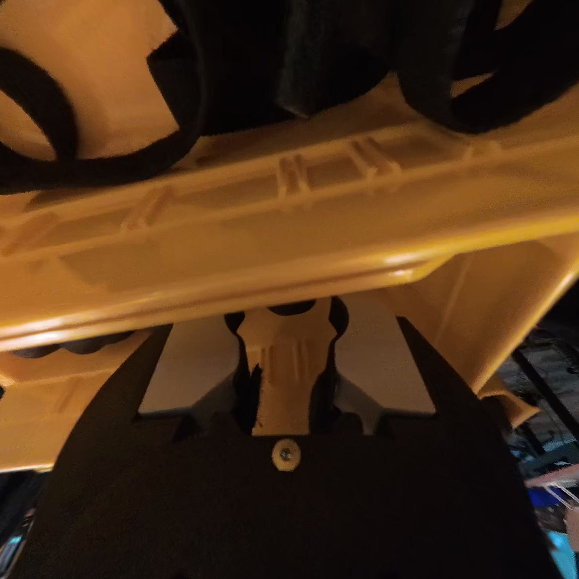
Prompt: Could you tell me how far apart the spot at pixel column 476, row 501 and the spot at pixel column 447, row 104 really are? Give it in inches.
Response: about 3.3 in

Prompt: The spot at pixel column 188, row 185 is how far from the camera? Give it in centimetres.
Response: about 8.0 cm

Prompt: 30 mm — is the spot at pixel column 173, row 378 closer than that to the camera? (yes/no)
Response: no

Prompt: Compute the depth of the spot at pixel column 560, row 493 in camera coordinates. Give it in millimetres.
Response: about 1751 mm

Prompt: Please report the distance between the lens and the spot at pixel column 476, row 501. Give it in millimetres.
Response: about 46 mm

